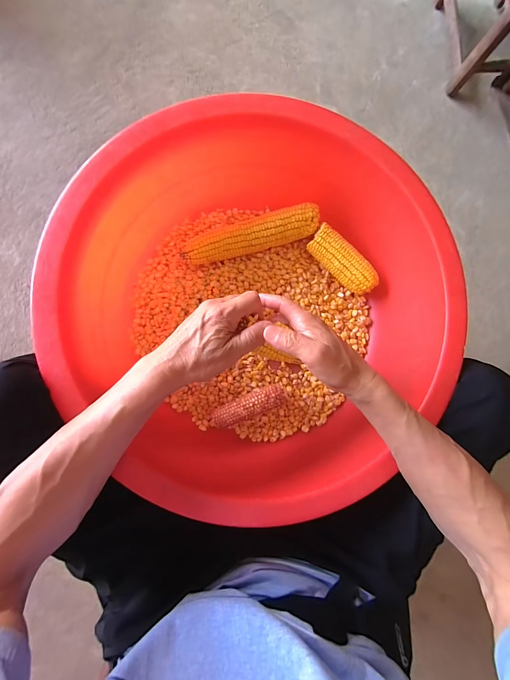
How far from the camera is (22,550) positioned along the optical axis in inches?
8.96

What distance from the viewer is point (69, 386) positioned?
0.304m

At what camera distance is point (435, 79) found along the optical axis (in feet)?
2.958

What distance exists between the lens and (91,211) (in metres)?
0.334

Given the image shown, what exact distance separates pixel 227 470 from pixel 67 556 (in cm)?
19.4

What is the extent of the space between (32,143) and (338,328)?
95.9cm

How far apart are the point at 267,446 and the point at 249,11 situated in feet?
4.123

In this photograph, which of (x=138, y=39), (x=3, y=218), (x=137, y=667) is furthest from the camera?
(x=138, y=39)

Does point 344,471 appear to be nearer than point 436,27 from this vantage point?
Yes

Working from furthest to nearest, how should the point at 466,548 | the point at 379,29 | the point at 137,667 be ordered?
the point at 379,29 > the point at 466,548 > the point at 137,667

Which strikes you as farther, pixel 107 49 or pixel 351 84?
pixel 351 84

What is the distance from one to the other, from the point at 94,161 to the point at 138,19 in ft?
2.941

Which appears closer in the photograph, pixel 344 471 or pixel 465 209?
pixel 344 471

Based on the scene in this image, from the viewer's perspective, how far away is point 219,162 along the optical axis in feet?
1.324

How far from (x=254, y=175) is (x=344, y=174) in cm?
13.7

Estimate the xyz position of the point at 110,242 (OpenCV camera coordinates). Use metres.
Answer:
(-0.202, -0.138, 0.383)

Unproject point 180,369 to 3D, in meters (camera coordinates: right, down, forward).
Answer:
(-0.075, 0.030, 0.278)

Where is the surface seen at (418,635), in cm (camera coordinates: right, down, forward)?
(49.0, 88.5, 81.7)

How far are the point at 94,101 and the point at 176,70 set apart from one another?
25.6 cm

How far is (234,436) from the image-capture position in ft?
1.434

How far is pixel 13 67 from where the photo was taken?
0.764m

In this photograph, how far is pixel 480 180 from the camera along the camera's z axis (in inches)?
35.78

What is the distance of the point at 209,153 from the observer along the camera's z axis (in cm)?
38.6
